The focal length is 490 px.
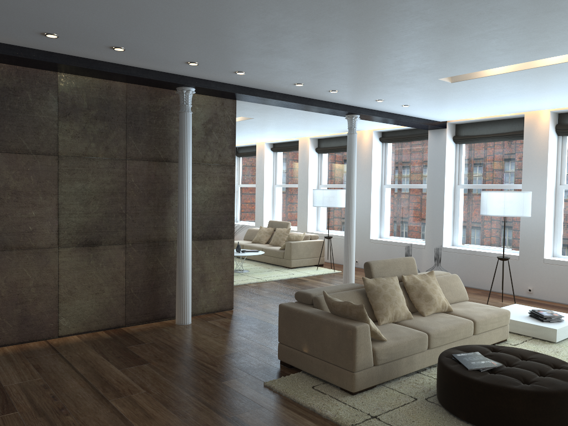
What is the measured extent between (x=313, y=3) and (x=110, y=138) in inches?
126

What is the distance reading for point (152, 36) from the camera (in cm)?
431

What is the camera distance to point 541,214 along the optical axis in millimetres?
7851

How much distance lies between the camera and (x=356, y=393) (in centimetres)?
401

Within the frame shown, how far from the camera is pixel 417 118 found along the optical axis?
8.60 metres

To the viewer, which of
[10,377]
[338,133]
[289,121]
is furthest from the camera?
[338,133]

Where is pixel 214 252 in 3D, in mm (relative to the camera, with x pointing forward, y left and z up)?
(6637, 932, -535)

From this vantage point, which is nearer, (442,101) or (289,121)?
(442,101)

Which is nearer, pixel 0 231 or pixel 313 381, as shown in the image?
pixel 313 381

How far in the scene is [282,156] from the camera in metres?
13.6

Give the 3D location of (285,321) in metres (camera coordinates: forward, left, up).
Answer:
(4.62, -0.01, -1.02)

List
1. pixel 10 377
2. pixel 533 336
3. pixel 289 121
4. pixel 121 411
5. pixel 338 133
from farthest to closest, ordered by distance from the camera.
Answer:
pixel 338 133
pixel 289 121
pixel 533 336
pixel 10 377
pixel 121 411

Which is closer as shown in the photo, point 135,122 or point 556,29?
point 556,29

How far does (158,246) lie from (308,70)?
2.79m

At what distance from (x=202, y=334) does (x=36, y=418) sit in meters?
2.30

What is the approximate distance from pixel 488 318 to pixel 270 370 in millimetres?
2426

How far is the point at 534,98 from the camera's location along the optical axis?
265 inches

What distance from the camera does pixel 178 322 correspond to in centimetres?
605

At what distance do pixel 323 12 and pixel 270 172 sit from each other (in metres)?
10.1

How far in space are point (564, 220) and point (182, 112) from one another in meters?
6.20

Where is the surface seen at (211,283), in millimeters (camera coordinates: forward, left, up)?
(6619, 982, -944)

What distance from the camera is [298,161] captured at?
1305 centimetres

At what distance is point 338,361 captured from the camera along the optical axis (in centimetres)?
408
